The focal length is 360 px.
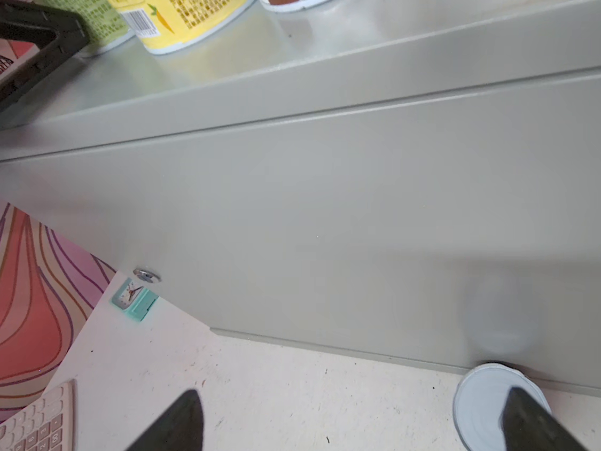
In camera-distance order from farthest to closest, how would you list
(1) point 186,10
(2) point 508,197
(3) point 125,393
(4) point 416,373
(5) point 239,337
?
(3) point 125,393 > (5) point 239,337 > (4) point 416,373 > (1) point 186,10 > (2) point 508,197

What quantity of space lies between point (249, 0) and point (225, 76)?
6.0cm

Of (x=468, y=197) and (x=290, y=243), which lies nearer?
(x=468, y=197)

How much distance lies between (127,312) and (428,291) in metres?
0.52

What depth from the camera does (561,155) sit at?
11.3 cm

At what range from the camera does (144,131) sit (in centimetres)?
17.9

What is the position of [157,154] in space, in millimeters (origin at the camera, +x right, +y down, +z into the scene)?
(-71, -35, 193)

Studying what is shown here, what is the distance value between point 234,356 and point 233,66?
0.43m

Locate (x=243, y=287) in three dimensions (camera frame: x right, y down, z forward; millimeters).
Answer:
(-49, 51, 338)

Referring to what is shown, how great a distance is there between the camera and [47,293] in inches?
27.68

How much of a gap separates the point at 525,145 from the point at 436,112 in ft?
0.11

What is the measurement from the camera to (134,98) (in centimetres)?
16.4

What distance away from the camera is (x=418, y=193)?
0.15 metres

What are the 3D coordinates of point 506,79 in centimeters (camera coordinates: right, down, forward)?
(6.2, -4.1, 9.8)

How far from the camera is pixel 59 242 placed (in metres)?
0.72

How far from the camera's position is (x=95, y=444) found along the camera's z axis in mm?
534

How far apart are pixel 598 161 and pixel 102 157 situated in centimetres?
23.4

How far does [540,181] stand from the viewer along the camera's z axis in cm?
12.5

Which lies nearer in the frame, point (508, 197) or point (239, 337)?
point (508, 197)

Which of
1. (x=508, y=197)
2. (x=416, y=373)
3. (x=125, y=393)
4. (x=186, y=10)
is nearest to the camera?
(x=508, y=197)

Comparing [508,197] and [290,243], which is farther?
[290,243]

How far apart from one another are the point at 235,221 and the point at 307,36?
127mm

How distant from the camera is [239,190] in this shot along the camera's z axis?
0.649 ft
